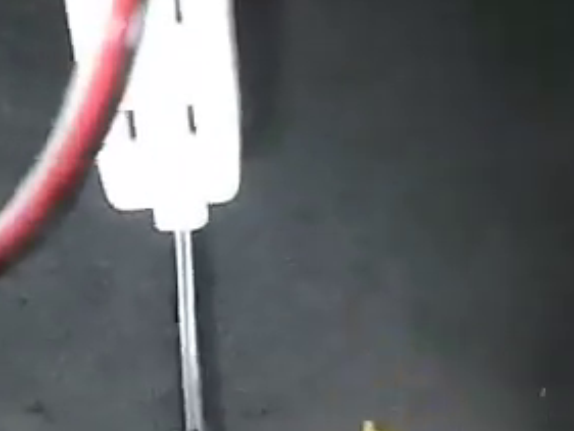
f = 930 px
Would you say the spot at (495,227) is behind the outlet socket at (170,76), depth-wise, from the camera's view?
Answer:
yes
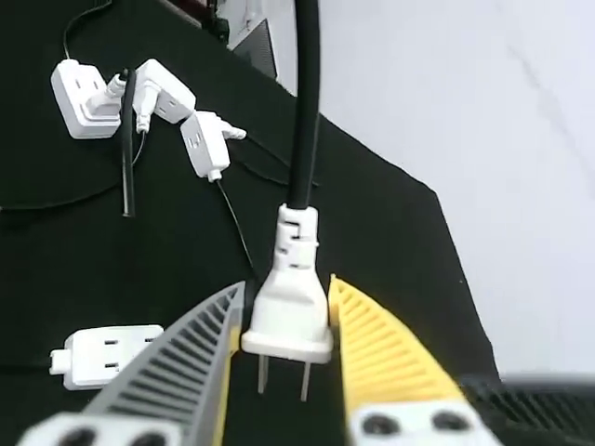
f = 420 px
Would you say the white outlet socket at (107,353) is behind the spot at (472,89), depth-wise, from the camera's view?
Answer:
no
